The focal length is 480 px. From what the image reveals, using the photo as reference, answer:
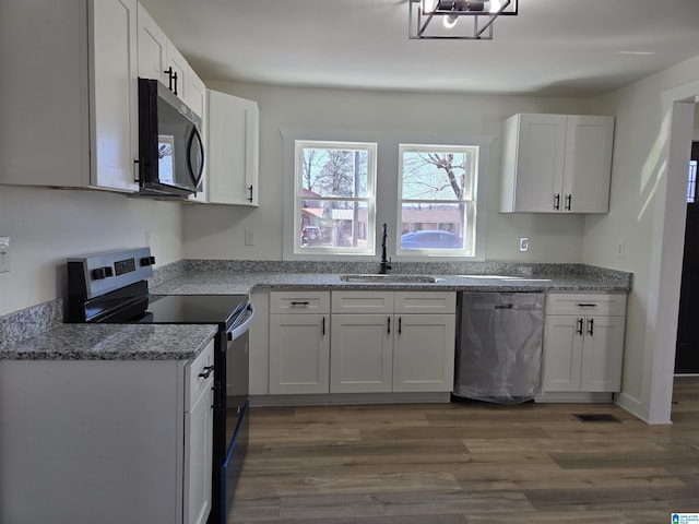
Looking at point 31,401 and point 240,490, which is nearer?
point 31,401

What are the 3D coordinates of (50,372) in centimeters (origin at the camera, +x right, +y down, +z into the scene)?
(-95, 35, 153)

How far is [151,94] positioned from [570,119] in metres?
2.96

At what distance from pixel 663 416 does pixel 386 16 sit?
9.89ft

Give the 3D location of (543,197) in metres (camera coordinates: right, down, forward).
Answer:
(1.45, -0.49, 3.61)

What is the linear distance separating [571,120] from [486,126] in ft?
2.01

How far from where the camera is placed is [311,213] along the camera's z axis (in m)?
3.83

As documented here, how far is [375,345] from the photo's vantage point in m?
3.32

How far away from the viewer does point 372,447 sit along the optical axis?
2760 mm

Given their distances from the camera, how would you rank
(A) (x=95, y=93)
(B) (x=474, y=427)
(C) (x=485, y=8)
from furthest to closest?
(B) (x=474, y=427), (C) (x=485, y=8), (A) (x=95, y=93)

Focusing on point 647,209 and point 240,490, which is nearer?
point 240,490

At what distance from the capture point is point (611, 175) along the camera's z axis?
362 cm

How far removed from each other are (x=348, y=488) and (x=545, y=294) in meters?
1.91

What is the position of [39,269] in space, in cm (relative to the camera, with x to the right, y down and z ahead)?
(-113, 3, 176)

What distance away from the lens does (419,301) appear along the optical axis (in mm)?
3312

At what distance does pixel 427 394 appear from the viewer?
3.45 m

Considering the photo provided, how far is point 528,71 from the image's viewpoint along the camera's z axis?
3.18 meters

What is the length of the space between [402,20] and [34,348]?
6.93ft

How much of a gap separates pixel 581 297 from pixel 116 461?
9.91ft

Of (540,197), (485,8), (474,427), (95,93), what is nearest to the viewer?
(95,93)

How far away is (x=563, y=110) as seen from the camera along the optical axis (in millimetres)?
3871

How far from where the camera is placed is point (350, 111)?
3719 mm

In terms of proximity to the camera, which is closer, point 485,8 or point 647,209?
point 485,8
